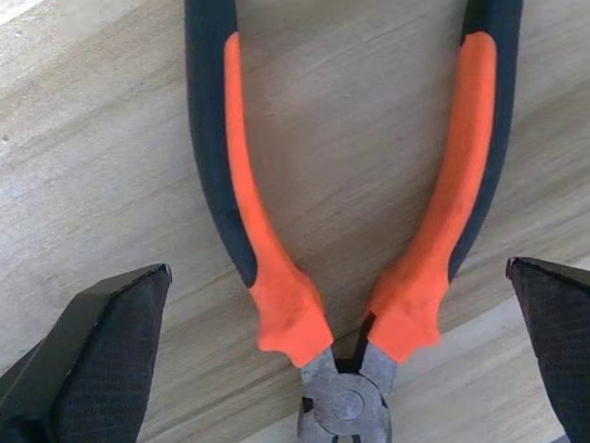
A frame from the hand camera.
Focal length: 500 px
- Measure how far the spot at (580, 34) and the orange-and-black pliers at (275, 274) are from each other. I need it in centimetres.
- around 10.6 centimeters
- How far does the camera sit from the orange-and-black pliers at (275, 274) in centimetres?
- around 12.2 centimeters
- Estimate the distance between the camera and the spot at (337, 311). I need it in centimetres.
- around 14.5 centimeters
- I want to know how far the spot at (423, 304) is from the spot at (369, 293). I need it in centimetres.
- around 2.0 centimeters
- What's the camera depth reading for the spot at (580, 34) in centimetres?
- around 13.5 centimeters
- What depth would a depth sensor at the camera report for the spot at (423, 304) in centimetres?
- around 12.7 centimeters
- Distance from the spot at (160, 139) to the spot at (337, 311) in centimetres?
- around 7.0 centimeters
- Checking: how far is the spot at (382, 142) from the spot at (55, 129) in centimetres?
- around 8.7 centimeters
